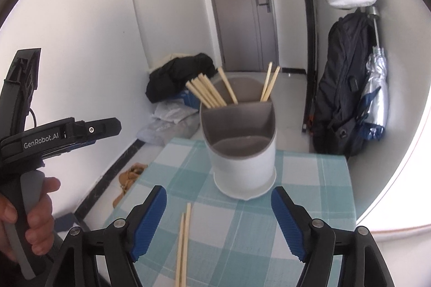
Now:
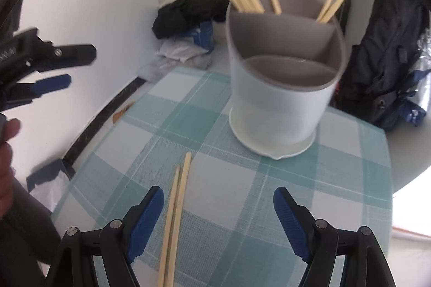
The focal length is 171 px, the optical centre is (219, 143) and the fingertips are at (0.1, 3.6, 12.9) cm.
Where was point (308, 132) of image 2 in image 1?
[266, 178]
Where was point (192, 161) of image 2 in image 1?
[192, 208]
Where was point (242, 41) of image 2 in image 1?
[210, 131]
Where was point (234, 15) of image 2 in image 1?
[204, 112]
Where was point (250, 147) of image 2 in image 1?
[228, 195]
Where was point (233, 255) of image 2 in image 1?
[224, 263]
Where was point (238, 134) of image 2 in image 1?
[220, 188]
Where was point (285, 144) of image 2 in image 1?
[251, 190]
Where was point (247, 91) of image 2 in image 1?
[218, 164]
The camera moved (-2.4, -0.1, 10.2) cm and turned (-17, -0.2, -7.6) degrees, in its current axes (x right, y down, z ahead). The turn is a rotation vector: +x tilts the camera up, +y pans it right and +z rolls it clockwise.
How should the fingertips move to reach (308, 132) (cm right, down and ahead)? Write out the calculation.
Match in image 1: (266, 178)
Lens distortion: too large to triangulate
Estimated depth ≈ 16.3 cm
Right of the camera ≈ 9.4 cm
Down from the camera ≈ -1.1 cm
Offset = (right, down, depth) − fingertips = (9.4, -1.1, 16.3) − (0.1, 3.6, 12.9) = (9.3, -4.7, 3.4) cm
Between the fingers? no
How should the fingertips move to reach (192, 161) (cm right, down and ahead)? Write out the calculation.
Match in image 1: (192, 208)
Lens distortion: too large to triangulate
Estimated depth ≈ 19.8 cm
Right of the camera = (x − centre x) × depth ÷ focal length = (192 − 219) × 19.8 ÷ 171 = -3.1 cm
Down from the camera = (y − centre y) × depth ÷ focal length = (161 − 143) × 19.8 ÷ 171 = 2.1 cm
Offset = (right, down, depth) − fingertips = (-3.1, 2.1, 19.8) − (0.1, 3.6, 12.9) = (-3.2, -1.5, 6.9) cm
Between the fingers? no
